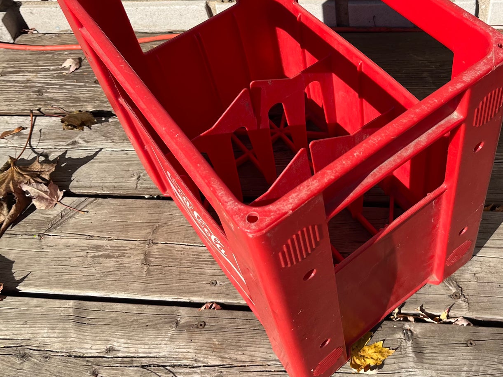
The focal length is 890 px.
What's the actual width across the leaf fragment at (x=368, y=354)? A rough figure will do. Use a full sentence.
The estimated width of the leaf fragment at (x=368, y=354) is 5 cm.
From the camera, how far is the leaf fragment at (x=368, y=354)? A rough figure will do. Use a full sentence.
The range from the camera to the leaf fragment at (x=368, y=354) is 96 cm.
